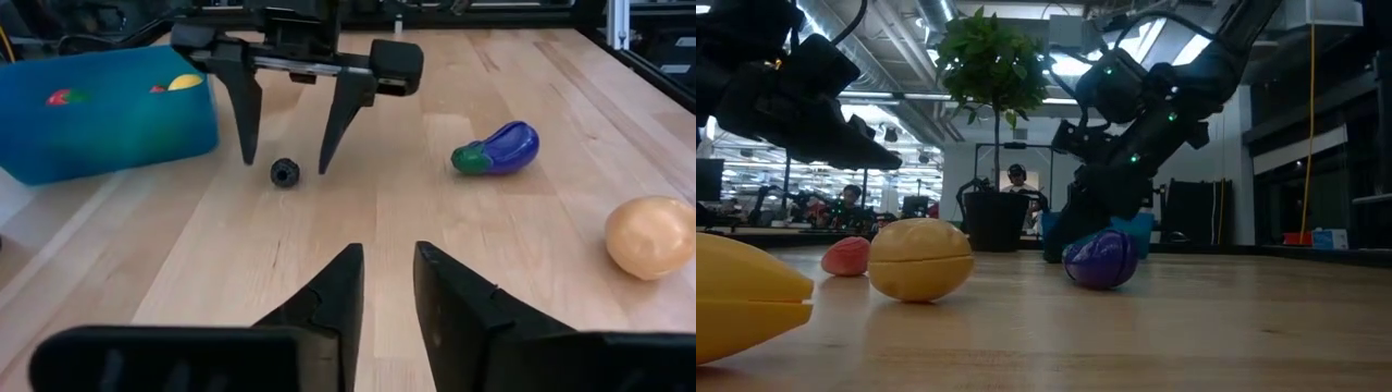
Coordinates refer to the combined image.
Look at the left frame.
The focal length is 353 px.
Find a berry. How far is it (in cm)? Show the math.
Position in the image: (284, 172)
Edges: (270, 173), (300, 173)
Span in pixels = 300 − 270 = 30 px
True span ≈ 2.3 cm
Depth = focal length × true span / span in pixels = 353 × 2.3 / 30 = 27.1 cm
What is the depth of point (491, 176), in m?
0.288
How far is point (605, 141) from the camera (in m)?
0.325
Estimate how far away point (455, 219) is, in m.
0.254
